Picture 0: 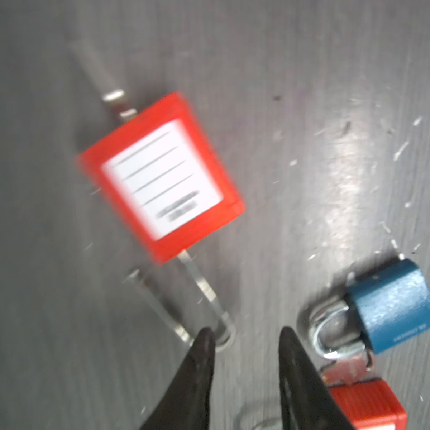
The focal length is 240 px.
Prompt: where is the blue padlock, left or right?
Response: right

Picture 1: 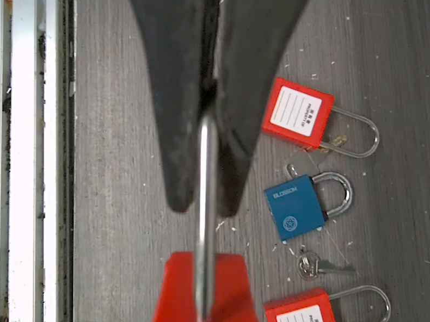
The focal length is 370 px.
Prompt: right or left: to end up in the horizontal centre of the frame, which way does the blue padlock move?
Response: left

